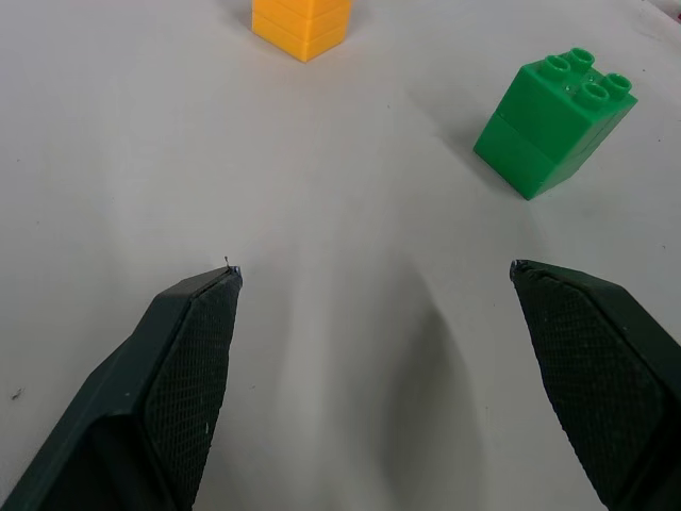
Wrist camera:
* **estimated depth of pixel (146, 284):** 107 mm.
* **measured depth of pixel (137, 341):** 64 mm.
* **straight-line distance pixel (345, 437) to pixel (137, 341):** 54 mm.
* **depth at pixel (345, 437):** 97 mm.
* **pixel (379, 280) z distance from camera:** 122 mm.
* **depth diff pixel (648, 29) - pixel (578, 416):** 209 mm.
